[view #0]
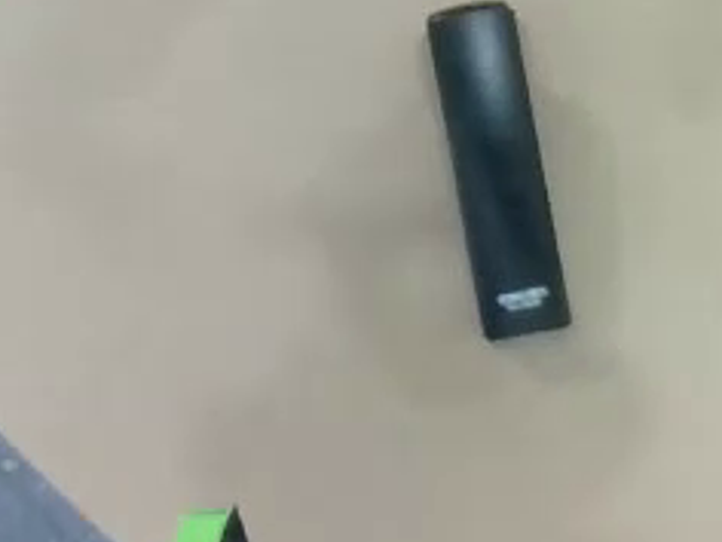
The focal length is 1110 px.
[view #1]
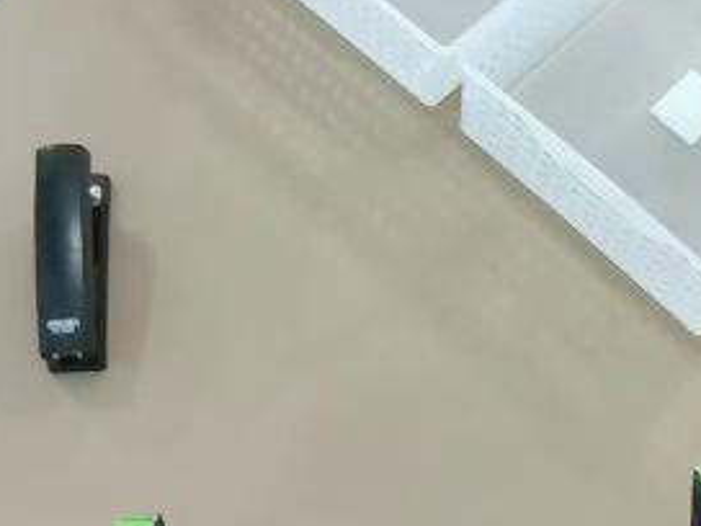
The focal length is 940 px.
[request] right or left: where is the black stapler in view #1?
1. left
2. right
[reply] 1.
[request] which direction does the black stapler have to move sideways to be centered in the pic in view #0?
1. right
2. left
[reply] 2.
